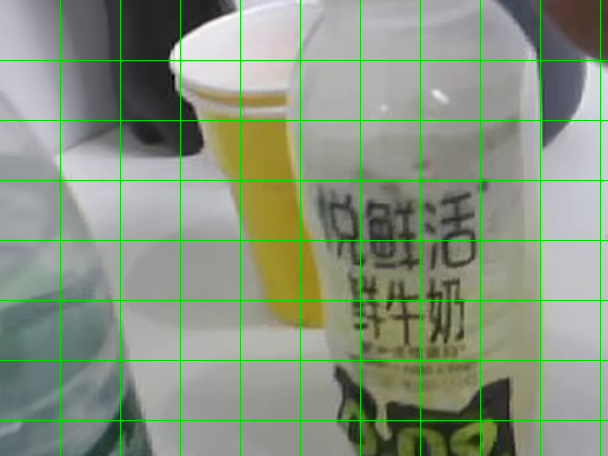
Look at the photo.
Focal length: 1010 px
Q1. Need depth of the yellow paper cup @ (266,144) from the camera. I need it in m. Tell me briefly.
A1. Somewhere near 0.286 m.

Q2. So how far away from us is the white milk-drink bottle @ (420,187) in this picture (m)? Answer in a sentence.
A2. It's about 0.197 m away.

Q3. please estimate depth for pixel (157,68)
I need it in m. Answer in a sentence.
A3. It's about 0.441 m away.

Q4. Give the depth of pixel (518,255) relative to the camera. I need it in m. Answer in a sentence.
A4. I'd estimate 0.214 m.

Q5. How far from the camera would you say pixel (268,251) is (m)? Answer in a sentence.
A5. I'd estimate 0.314 m.

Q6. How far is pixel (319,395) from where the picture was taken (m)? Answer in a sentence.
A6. Its depth is about 0.291 m.

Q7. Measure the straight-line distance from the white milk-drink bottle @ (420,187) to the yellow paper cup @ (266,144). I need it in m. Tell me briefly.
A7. 0.096 m or so.

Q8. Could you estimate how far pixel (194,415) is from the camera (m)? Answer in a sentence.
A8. It's 0.292 m away.

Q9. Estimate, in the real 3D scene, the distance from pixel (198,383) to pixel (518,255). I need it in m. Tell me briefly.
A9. Roughly 0.127 m in a straight line.

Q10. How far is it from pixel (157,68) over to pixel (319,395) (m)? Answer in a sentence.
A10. My estimate is 0.201 m.

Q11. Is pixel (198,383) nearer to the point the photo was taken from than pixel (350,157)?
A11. Nope

